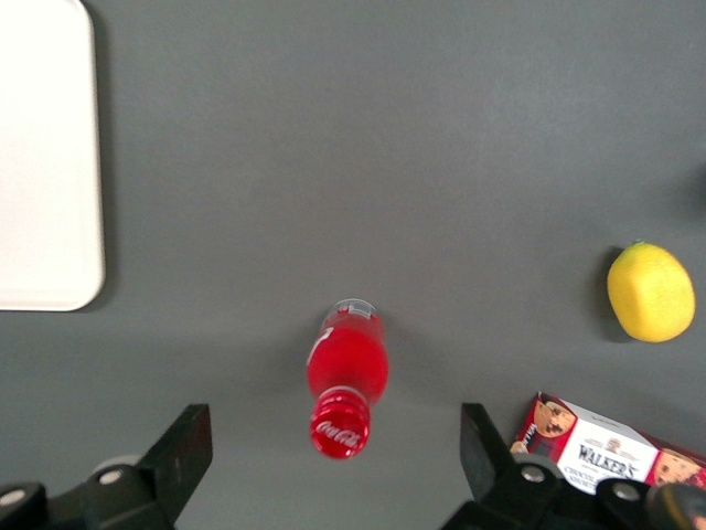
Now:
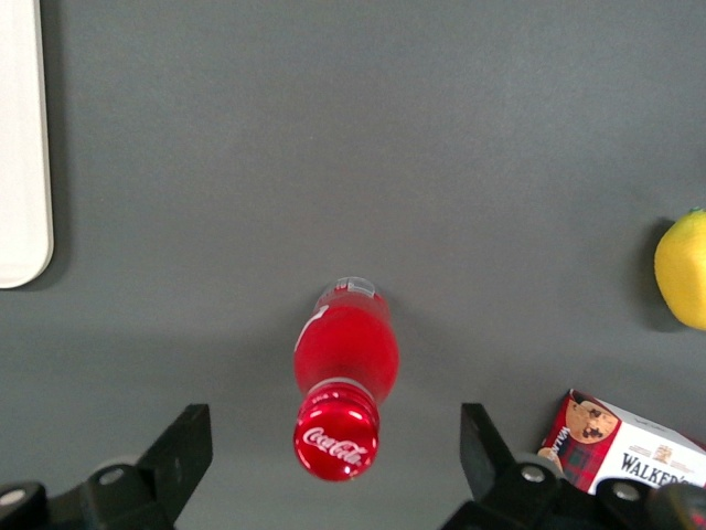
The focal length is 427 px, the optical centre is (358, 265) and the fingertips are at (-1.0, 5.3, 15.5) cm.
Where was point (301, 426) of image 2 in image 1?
[315, 421]
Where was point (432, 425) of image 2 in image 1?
[421, 422]
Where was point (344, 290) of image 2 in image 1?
[346, 313]
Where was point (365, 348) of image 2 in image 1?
[361, 362]
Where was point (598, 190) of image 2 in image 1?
[559, 224]
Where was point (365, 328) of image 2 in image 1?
[362, 346]
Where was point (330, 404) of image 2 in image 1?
[335, 405]
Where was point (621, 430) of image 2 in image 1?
[577, 425]
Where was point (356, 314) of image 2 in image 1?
[355, 335]
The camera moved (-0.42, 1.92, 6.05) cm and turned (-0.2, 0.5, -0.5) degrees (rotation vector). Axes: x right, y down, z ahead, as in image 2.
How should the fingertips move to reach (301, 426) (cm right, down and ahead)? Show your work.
Match in image 1: (315, 421)
Lens distortion: small
Corrected for the turn = (315, 421) rotated by (0.2, -0.5, 0.5) degrees = (310, 419)
Disparity in x = 310 − 301 = 9 px, too small to triangulate
Depth by eye ≈ 14.5 cm
Right of the camera = (x − centre x) × depth ÷ focal length = (301 − 358) × 14.5 ÷ 427 = -1.9 cm
Down from the camera = (y − centre y) × depth ÷ focal length = (426 − 265) × 14.5 ÷ 427 = 5.5 cm
From the fingertips = (right, down, depth) − fingertips = (-1.9, 5.5, 14.5) − (-1.0, 5.3, 15.5) = (-0.9, 0.2, -1.0) cm
Would the fingertips close on that exact spot? yes
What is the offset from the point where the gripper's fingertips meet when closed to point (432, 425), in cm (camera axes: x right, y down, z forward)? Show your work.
Match in image 1: (421, 422)
Lens distortion: small, but the point shifts too little to triangulate reliably
Depth by eye ≈ 32.8 cm
Right of the camera ≈ 5.8 cm
Down from the camera ≈ 12.4 cm
From the fingertips = (right, down, depth) − fingertips = (5.8, 12.4, 32.8) − (-1.0, 5.3, 15.5) = (6.8, 7.1, 17.3) cm
Would the fingertips close on that exact spot? no
